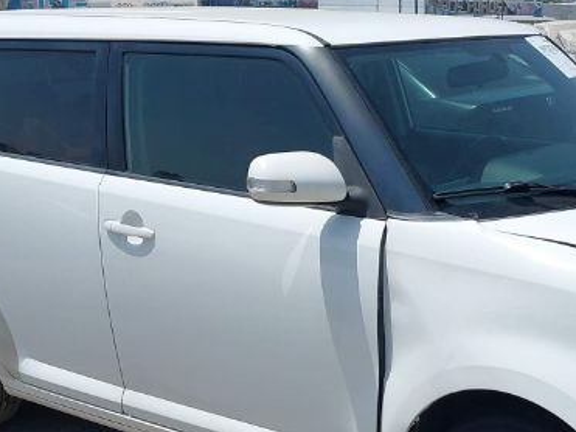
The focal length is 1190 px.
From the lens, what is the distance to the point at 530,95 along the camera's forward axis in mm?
4523

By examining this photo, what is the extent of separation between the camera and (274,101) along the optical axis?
4227 millimetres

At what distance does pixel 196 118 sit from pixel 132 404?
3.75 feet

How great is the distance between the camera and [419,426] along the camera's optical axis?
3796 millimetres

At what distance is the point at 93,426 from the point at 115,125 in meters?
1.81

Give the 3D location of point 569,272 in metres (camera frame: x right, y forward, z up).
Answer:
(0.81, 3.37, -0.16)

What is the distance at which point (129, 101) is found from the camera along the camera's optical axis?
4664mm

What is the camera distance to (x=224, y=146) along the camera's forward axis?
4.36 metres

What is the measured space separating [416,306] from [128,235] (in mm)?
1292

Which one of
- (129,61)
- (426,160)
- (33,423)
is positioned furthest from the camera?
(33,423)

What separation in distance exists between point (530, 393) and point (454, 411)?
0.40 meters

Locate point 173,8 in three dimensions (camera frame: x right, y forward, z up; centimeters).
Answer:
(-48, 525, 88)

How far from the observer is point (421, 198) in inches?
150

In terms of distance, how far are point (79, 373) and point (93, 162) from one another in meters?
0.87

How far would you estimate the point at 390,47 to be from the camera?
14.2ft

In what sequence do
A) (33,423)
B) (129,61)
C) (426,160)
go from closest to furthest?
(426,160)
(129,61)
(33,423)

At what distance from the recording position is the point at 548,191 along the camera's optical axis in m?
3.89

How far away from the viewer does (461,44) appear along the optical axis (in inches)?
180

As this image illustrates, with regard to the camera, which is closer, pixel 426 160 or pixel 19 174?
pixel 426 160

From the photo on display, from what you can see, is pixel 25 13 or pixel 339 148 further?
pixel 25 13

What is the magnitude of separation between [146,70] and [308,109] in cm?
80

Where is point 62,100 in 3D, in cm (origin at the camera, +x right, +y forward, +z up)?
(-89, 494, 46)
